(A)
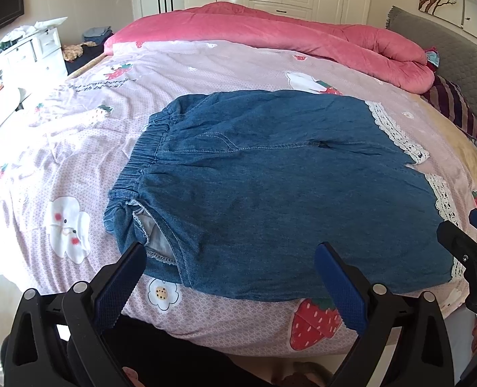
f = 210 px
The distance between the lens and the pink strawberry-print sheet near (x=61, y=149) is 10.1 inches.
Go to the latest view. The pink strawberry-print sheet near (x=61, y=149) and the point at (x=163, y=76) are 11.4 inches apart.
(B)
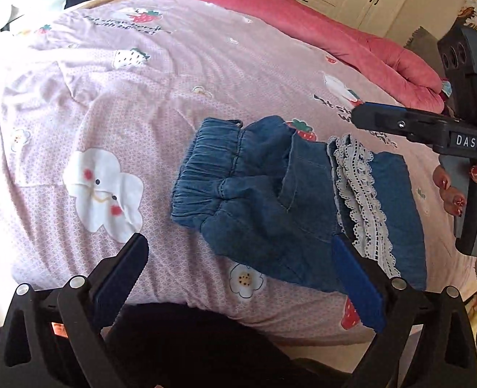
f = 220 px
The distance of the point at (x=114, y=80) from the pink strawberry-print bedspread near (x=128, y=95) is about 2.0 inches.
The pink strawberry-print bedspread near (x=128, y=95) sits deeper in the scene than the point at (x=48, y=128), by 2.6 inches.
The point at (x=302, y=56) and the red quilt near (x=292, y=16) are 10.2 inches apart.
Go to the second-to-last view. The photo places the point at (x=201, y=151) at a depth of 9.6 inches.
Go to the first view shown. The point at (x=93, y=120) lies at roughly 12.0 inches from the camera.
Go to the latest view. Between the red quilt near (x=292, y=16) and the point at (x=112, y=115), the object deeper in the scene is the red quilt near (x=292, y=16).
